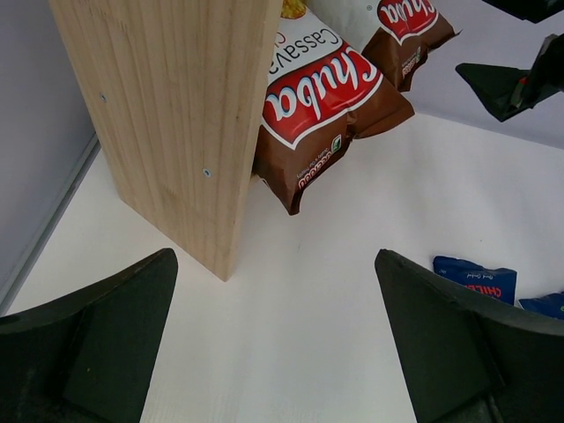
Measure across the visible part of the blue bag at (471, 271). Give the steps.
Actual span ~ 12.4 cm
Edges: (435, 257), (515, 288)
Span in the image = sqrt((515 - 435)**2 + (288 - 257)**2) = 86 px
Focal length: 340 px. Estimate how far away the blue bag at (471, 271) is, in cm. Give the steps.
Depth = focal length * actual span / span in the image = 340 * 12.4 / 86 = 49.0 cm
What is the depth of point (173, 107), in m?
0.262
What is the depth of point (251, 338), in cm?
43.4
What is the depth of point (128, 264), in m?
0.454
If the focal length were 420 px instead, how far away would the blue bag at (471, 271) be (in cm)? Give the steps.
Depth = focal length * actual span / span in the image = 420 * 12.4 / 86 = 60.6 cm
